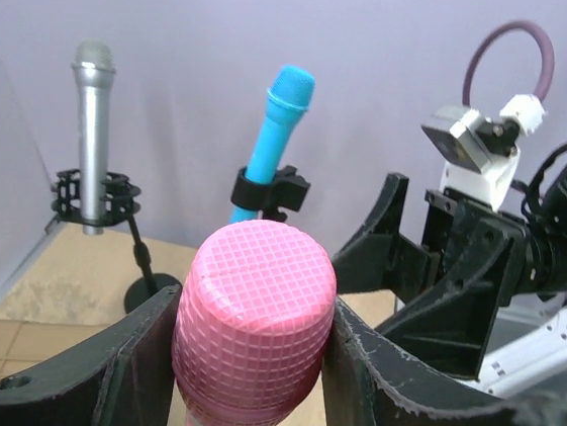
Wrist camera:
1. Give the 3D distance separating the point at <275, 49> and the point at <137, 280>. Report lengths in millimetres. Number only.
488
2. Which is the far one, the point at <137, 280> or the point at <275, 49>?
point at <137, 280>
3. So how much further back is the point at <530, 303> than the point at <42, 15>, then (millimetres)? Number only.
146
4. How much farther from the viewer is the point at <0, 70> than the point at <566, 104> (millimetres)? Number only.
132
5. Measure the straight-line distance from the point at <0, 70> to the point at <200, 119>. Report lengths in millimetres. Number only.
355
